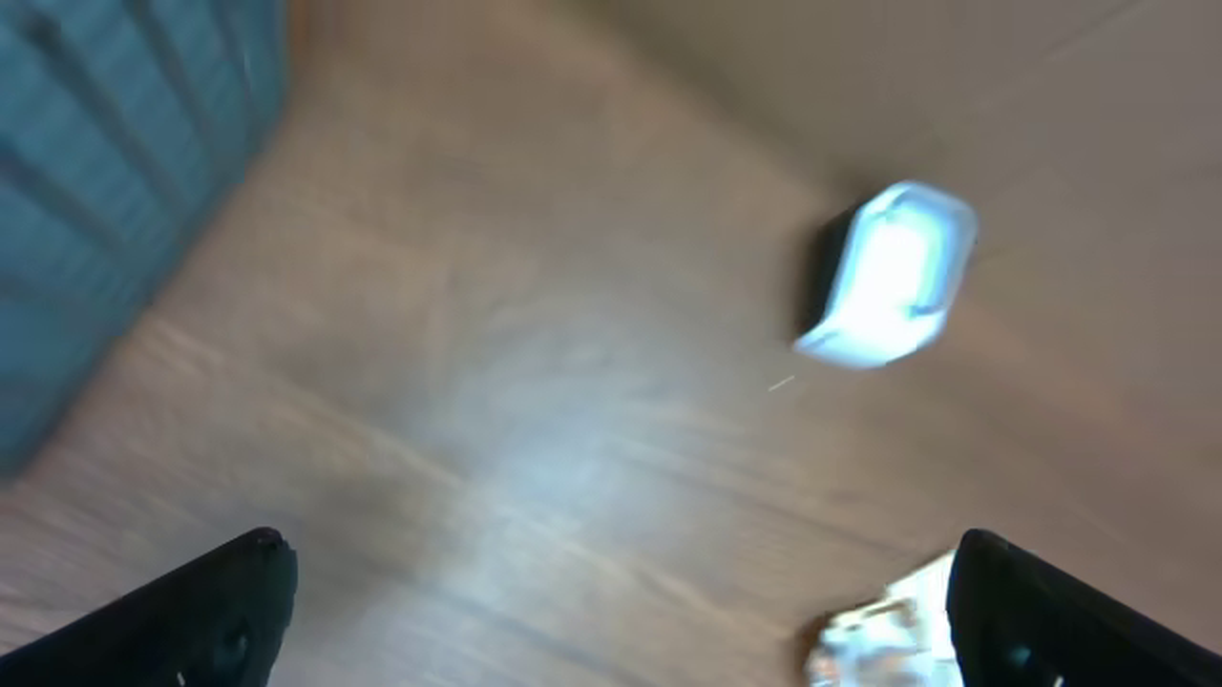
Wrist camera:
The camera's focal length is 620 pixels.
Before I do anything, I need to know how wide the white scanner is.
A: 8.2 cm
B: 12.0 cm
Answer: B: 12.0 cm
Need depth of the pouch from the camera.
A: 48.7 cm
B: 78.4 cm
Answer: A: 48.7 cm
